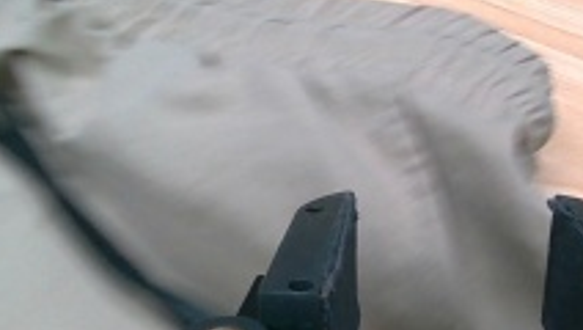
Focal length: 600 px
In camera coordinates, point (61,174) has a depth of 21.4 centimeters.
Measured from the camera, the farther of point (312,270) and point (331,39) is point (331,39).
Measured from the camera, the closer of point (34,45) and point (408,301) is point (408,301).
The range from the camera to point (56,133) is 22.3 centimeters.
